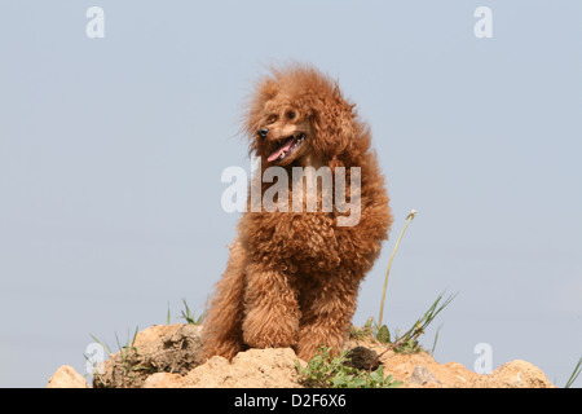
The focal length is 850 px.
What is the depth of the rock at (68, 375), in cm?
611.3
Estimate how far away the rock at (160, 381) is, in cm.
633.6
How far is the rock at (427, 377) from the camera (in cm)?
608.2
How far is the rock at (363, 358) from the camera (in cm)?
681.2
